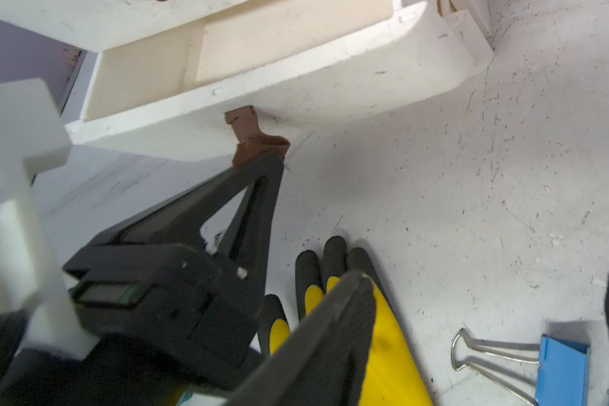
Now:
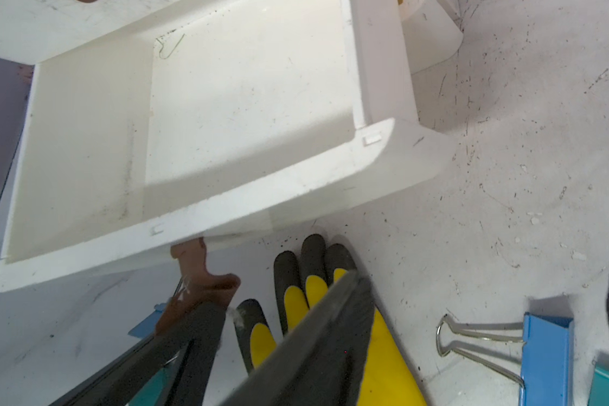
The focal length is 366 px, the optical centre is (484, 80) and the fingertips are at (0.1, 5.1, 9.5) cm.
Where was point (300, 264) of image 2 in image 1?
[321, 263]
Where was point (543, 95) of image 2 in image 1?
[570, 118]
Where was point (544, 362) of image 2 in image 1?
[559, 386]
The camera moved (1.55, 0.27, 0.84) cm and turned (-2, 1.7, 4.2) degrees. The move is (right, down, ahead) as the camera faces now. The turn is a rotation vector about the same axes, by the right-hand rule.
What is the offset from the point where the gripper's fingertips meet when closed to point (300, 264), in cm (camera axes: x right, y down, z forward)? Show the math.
Same point in image 1: (321, 263)
Lens distortion: small
Without the rotation = (321, 263) rotated by (2, -1.7, -4.2) degrees = (324, 261)
Shift in x = 324 - 300 = 24 px
Pixels from centre = 324 - 484 = -160 px
Depth = (focal length × move right - pixels from centre × move ahead) / shift = (366 × 1.55 - (-160) × 0.84) / 24 = (567.3 - (-134.4)) / 24 = 701.7 / 24 = 29.2 cm
Right of the camera ≈ -14.7 cm
Down from the camera ≈ 13.7 cm
From the fingertips = (right, down, depth) - fingertips = (-14.7, 13.7, 29.2) - (0.1, 5.1, 9.5) = (-14.8, 8.6, 19.7) cm
Is that point where the fingertips would close? no
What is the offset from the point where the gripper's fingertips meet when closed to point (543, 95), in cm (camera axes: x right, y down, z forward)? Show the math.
Same point in image 1: (570, 118)
Lens distortion: small
Without the rotation = (570, 118) rotated by (2, -1.7, -4.2) degrees = (560, 99)
Shift in x = 560 - 543 = 17 px
Pixels from centre = 560 - 484 = 76 px
Depth = (focal length × move right - pixels from centre × move ahead) / shift = (366 × 1.55 - 76 × 0.84) / 17 = (567.3 - 63.84) / 17 = 503.46 / 17 = 29.6 cm
Right of the camera = (x - centre x) × depth / focal length = (543 - 484) × 29.6 / 366 = 4.8 cm
Down from the camera = (y - centre y) × depth / focal length = (95 - 80) × 29.6 / 366 = 1.2 cm
From the fingertips = (right, down, depth) - fingertips = (4.8, 1.2, 29.6) - (0.1, 5.1, 9.5) = (4.7, -3.9, 20.1) cm
Is that point where the fingertips would close? no
